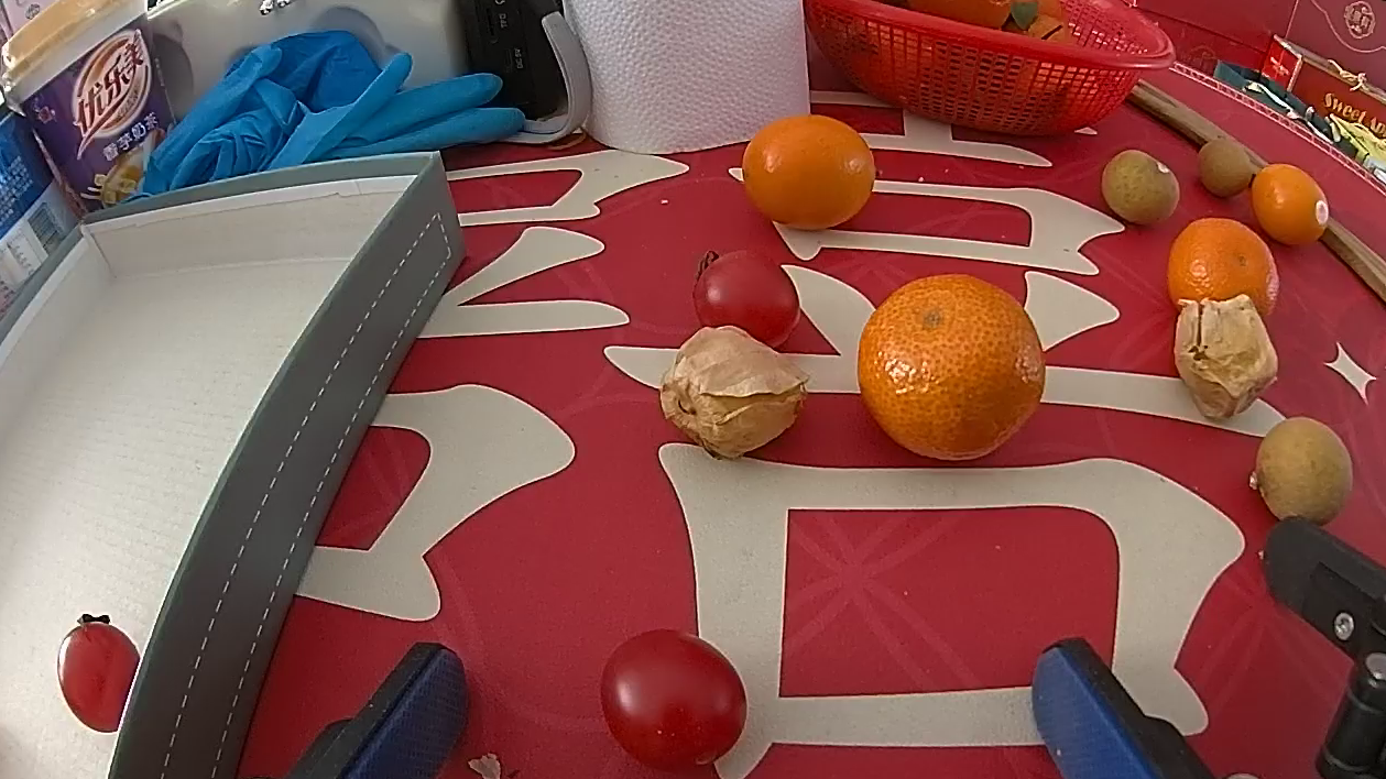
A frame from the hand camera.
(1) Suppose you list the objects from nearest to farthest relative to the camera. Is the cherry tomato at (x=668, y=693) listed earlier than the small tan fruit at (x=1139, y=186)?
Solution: Yes
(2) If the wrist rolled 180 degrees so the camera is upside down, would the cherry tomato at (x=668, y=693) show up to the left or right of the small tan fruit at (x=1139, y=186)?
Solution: Right
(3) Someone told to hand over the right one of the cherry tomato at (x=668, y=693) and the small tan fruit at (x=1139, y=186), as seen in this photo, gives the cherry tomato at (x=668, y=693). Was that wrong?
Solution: Yes
